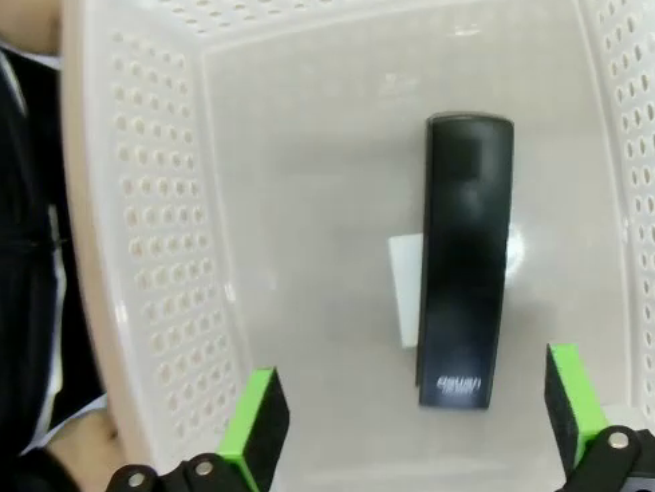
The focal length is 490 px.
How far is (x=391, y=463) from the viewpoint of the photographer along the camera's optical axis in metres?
0.220

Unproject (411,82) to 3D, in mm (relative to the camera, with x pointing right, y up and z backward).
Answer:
(36, 72, -203)

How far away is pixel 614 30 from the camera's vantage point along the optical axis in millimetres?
165

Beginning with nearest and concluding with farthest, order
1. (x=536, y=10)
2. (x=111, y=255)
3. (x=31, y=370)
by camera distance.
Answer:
(x=111, y=255) → (x=536, y=10) → (x=31, y=370)

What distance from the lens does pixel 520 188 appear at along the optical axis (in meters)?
0.198

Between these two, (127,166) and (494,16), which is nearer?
(127,166)

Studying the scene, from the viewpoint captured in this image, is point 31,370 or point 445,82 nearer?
point 445,82

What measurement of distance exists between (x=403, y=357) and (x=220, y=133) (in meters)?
0.134

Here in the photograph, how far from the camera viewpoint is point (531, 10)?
18.7 cm

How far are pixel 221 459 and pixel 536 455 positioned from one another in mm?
170

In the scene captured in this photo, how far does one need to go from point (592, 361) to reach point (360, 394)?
11.0cm

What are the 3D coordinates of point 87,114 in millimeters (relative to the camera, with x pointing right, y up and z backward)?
(-86, 46, -155)

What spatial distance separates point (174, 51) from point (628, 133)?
20.2 cm

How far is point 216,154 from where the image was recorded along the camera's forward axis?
0.222 meters

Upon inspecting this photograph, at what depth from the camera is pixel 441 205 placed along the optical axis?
0.546ft

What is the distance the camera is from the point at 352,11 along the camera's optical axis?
203 mm

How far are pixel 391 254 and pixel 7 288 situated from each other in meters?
0.241

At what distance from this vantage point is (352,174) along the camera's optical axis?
212 millimetres

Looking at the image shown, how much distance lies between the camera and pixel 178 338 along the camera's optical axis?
0.614 feet

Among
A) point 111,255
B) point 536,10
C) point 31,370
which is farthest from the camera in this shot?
point 31,370

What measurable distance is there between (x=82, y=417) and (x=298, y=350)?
0.239 metres

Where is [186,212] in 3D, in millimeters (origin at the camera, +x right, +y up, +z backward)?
(-60, 14, -201)

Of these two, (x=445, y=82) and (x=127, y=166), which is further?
(x=445, y=82)
